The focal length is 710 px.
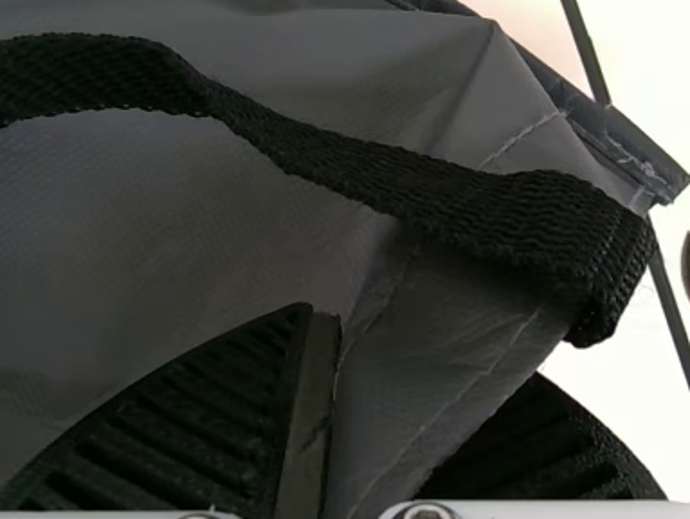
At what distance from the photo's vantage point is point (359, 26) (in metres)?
0.349

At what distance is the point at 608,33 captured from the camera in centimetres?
52.6

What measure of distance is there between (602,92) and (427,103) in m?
0.219

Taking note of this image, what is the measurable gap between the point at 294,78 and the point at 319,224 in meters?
0.070

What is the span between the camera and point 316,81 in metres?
0.333

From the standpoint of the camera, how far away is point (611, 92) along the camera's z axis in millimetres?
513

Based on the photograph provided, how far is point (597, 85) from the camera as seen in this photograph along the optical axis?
0.508 meters

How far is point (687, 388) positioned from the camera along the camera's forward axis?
476 millimetres

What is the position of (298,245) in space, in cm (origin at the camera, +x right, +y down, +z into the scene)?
(-2.0, -0.6, 31.8)

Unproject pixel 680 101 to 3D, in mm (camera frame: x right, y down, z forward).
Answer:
(272, -128, 550)

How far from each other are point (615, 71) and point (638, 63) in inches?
1.26

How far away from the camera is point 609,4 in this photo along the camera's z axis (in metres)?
0.536

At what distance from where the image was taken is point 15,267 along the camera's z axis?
10.55 inches

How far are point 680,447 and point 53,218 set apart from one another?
0.411 m

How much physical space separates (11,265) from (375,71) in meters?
0.183

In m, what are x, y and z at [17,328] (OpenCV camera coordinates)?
(-0.119, 0.025, 0.264)

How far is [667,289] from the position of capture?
489 millimetres
